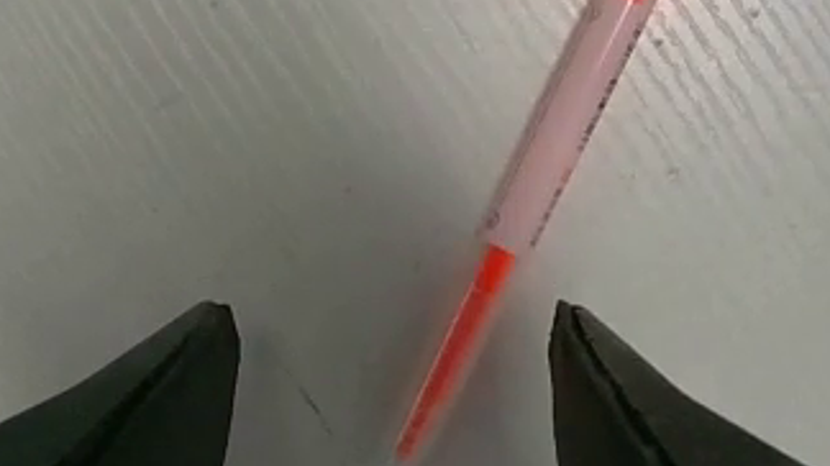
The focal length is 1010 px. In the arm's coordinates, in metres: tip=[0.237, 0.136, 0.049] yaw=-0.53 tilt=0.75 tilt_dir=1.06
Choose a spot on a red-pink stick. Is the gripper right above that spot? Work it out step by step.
Red-pink stick: at (603, 60)
Where the gripper would land: (403, 276)
Error right in the image: about 0.035 m
Error up in the image: about 0.040 m
Image right, in the arm's axes = (cos(yaw), sin(yaw)) = (cos(-0.53), sin(-0.53)) = (0.863, -0.506)
Image up, in the arm's axes = (-sin(yaw), cos(yaw)) = (0.506, 0.863)
Move = error right * image right + error up * image up = 0.035 * (0.863, -0.506) + 0.040 * (0.506, 0.863) = (0.050, 0.017) m
Target = tip + move = (0.237, 0.136) + (0.050, 0.017) = (0.287, 0.153) m
Distance to move = sqrt(0.050^2 + 0.017^2) = 0.053 m
Lined up (within 0.02 m)? 0.053 >= 0.02, so no
